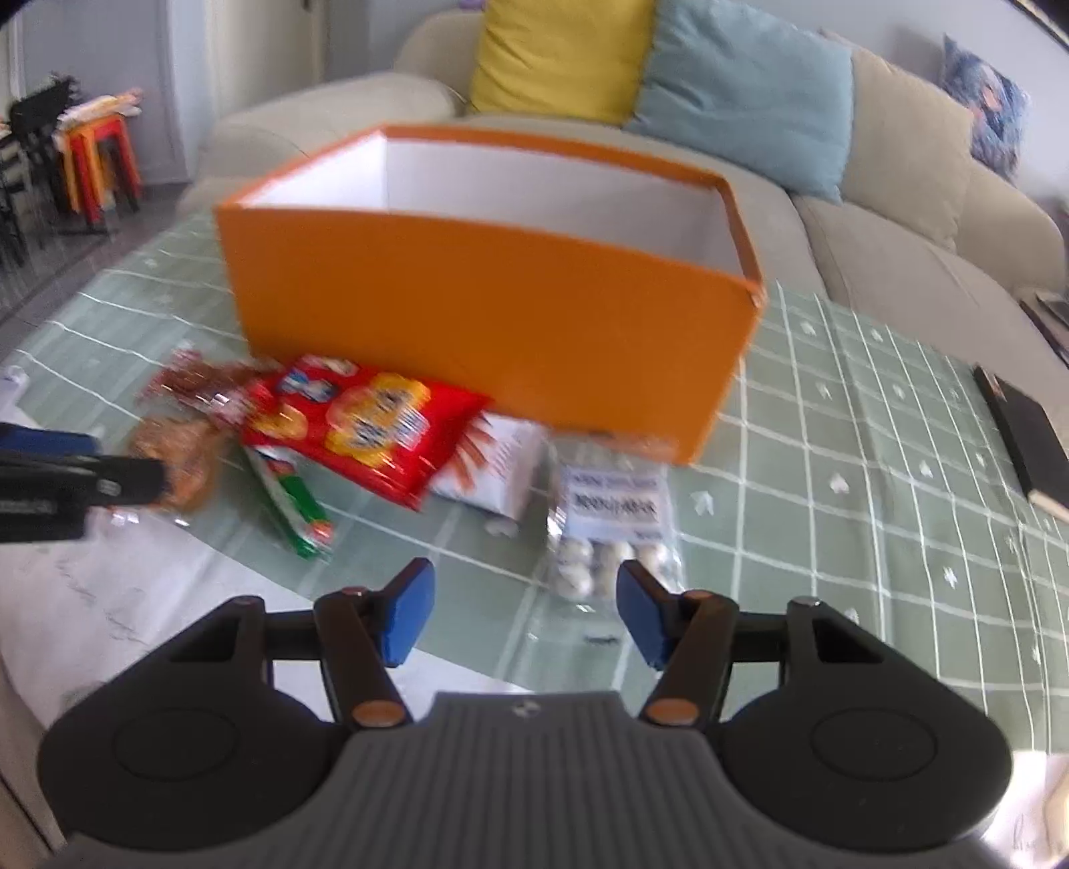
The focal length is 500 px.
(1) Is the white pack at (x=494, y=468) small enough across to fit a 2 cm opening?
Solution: No
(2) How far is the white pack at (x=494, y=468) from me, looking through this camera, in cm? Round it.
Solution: 25 cm
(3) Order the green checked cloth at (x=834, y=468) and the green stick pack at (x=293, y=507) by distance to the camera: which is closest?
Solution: The green stick pack
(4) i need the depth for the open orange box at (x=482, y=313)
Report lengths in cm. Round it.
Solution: 23 cm
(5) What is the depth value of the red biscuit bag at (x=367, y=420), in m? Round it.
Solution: 0.23 m
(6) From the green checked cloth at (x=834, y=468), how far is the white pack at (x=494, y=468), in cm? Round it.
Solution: 22 cm
